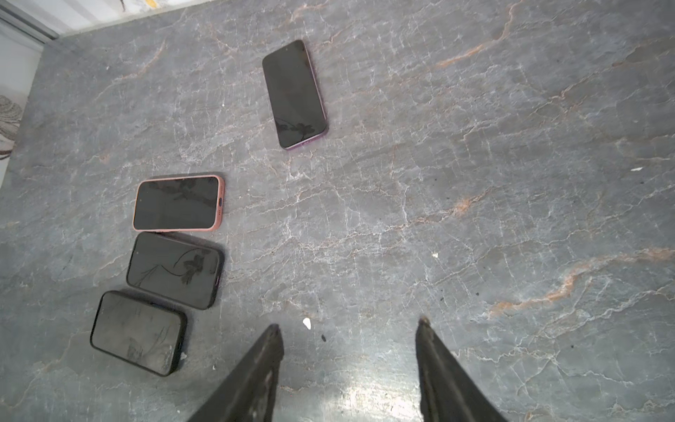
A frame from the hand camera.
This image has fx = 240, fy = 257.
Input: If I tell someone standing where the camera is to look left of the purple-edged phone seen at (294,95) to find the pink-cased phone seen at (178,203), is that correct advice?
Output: yes
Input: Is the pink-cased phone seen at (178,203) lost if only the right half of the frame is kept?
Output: yes
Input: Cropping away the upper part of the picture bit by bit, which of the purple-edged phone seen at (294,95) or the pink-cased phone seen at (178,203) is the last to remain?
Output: the pink-cased phone
